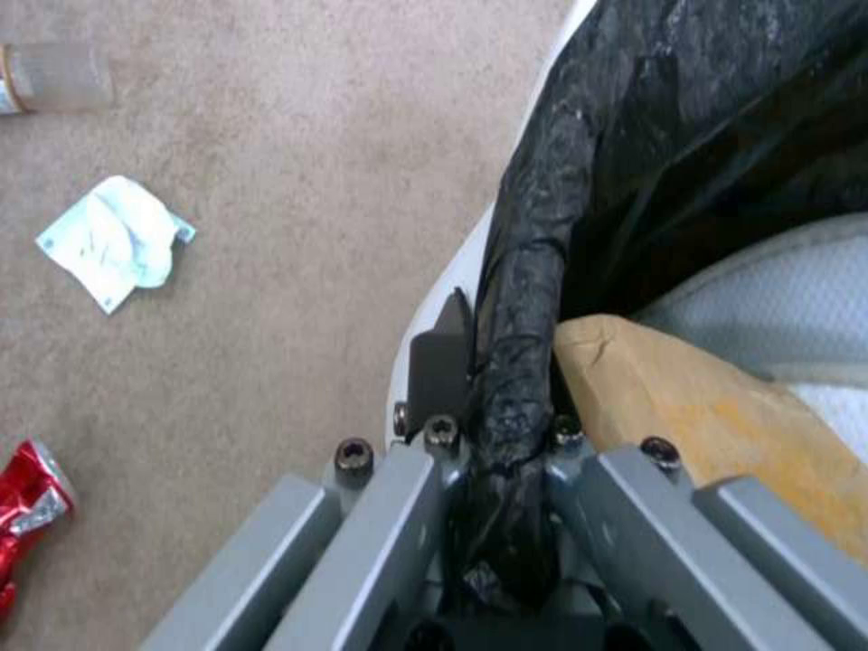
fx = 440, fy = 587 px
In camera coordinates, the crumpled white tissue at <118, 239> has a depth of 42.8 centimeters.
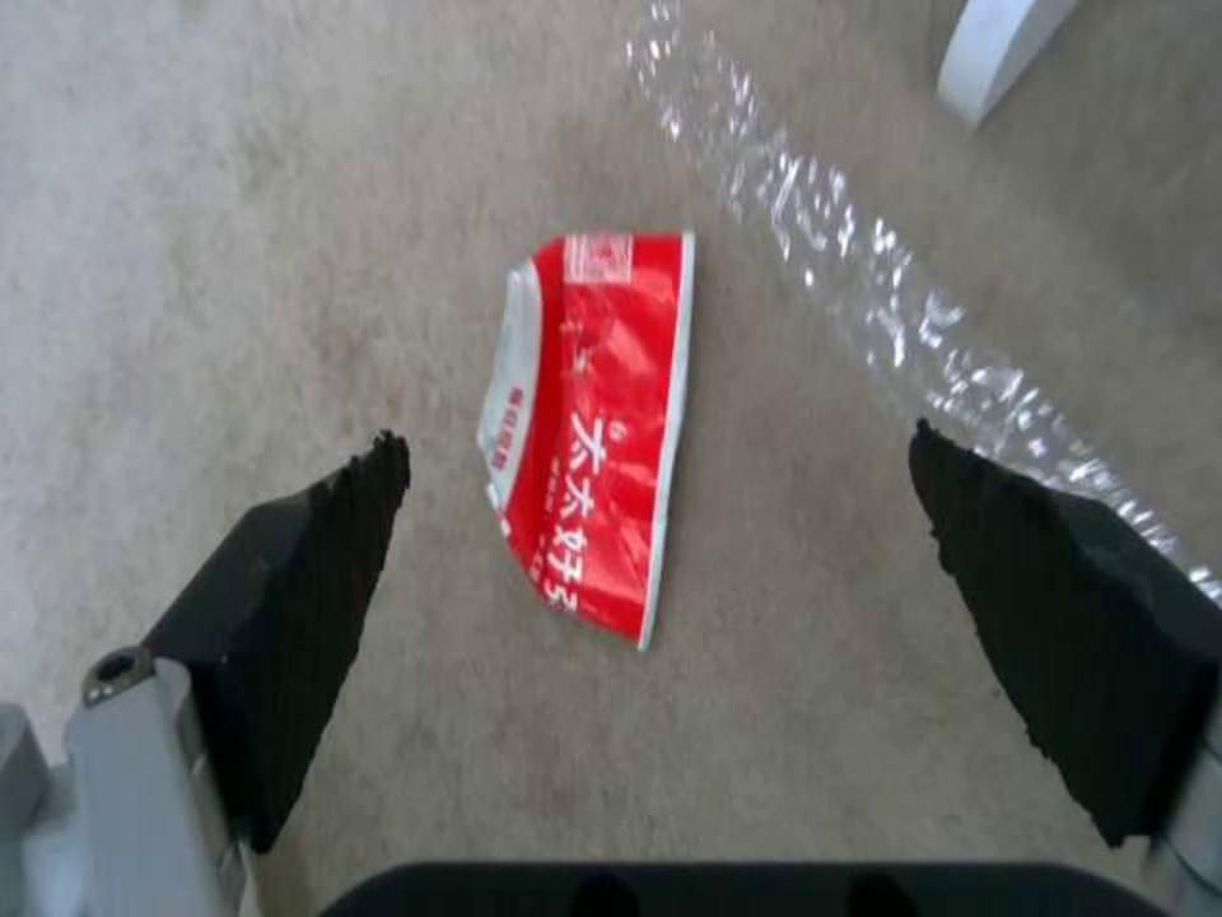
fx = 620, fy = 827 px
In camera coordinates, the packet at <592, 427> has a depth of 31.8 centimeters.
